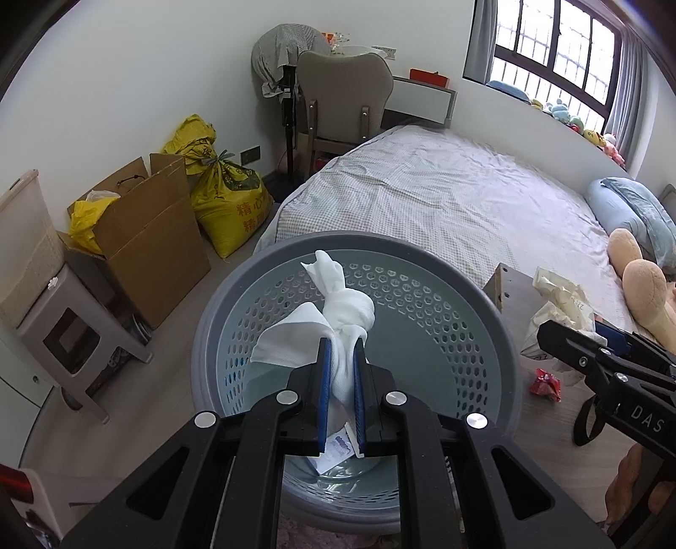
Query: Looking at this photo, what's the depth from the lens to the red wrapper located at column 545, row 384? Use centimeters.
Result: around 17.5 centimeters
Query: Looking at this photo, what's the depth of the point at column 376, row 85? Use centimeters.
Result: around 84.4 centimeters
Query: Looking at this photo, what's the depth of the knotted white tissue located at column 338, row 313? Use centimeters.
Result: around 14.1 centimeters
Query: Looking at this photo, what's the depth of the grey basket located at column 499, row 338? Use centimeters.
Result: around 20.2 centimeters
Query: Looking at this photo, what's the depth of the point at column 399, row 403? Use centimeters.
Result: around 7.4 centimeters
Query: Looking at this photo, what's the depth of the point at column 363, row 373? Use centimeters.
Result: around 9.4 centimeters
